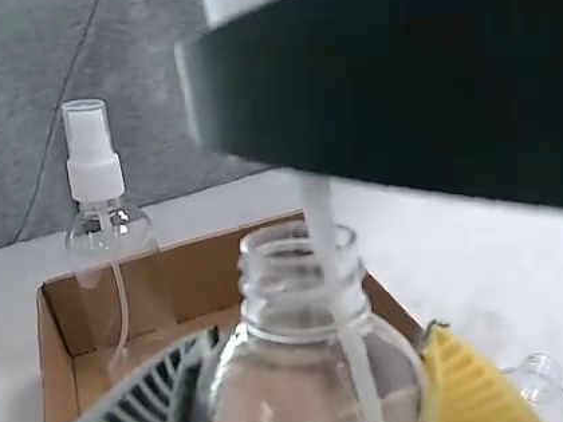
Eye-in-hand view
Which is the more faraway one, pixel (428, 101) or pixel (480, 382)? Use a full sentence.
Answer: Between pixel (428, 101) and pixel (480, 382), the object deeper in the scene is pixel (480, 382).
Which is the more faraway one, pixel (50, 35) or pixel (464, 267)? Use a full sentence.
Answer: Between pixel (50, 35) and pixel (464, 267), the object deeper in the scene is pixel (50, 35).
Which is the more faraway one, pixel (105, 3) or pixel (436, 282)? Use a full sentence.
Answer: Between pixel (105, 3) and pixel (436, 282), the object deeper in the scene is pixel (105, 3).
What's the z-distance of pixel (14, 18) from the camera? Use a full sentence.
Answer: Pixel (14, 18) has a depth from the camera of 0.396 metres.
What's the spatial distance between pixel (436, 282) and pixel (428, 101)? Use a full sentence.
Answer: In the real scene, pixel (436, 282) and pixel (428, 101) are separated by 0.281 metres, point to point.
For the log: distance between pixel (464, 267) and pixel (480, 382)? Use a full sentence.
Answer: Between pixel (464, 267) and pixel (480, 382), the distance is 0.242 metres.
